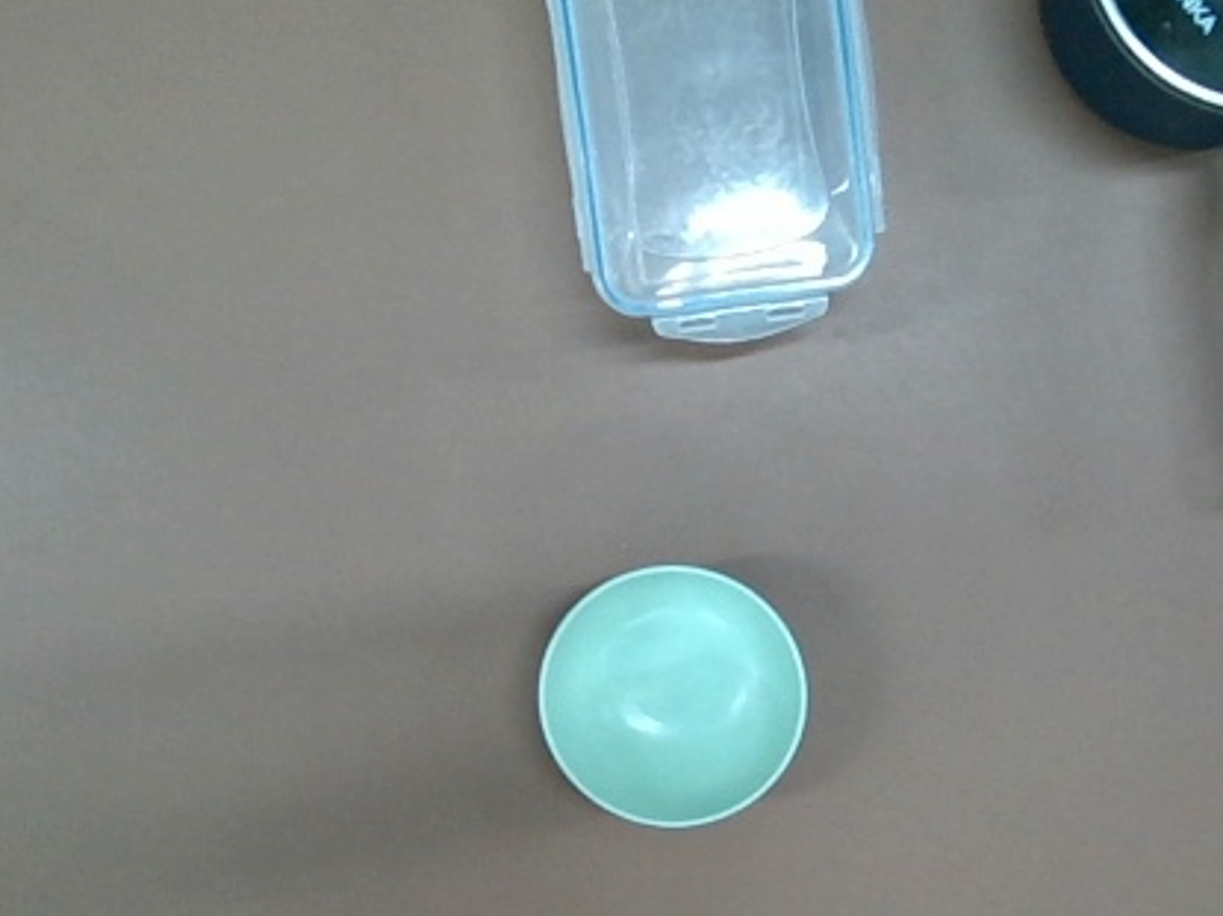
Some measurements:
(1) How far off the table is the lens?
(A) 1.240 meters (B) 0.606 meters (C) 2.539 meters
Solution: B
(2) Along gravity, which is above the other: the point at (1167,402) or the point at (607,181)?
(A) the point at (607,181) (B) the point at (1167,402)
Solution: A
